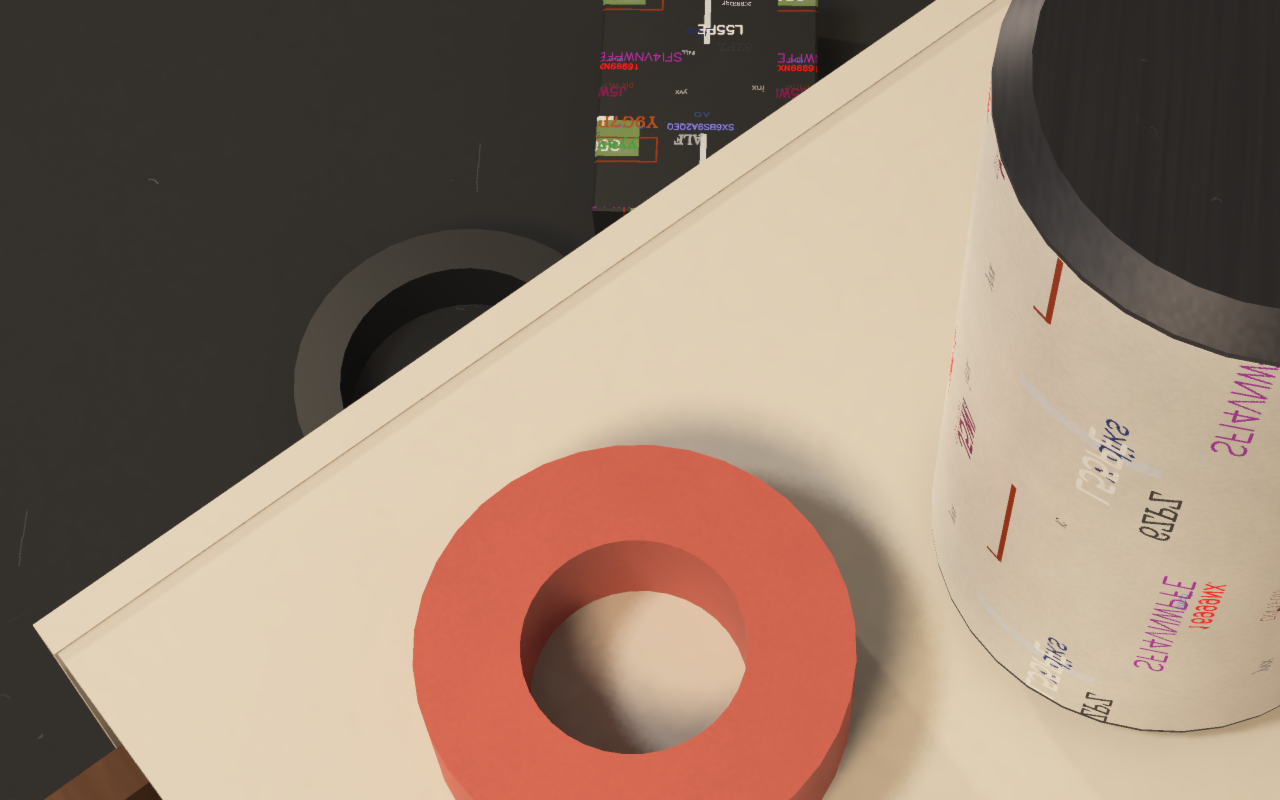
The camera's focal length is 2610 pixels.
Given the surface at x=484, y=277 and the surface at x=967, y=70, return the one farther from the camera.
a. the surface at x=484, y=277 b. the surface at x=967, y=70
a
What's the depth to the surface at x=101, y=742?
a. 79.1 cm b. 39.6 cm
a
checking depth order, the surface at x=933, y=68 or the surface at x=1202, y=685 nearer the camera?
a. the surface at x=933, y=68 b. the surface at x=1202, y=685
b
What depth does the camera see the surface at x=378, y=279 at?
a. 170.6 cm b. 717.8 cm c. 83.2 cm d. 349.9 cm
c
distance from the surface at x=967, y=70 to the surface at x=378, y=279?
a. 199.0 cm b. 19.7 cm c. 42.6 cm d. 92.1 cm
c
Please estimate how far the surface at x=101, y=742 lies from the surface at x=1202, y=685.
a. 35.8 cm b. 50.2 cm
b
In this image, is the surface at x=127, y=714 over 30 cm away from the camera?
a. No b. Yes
b
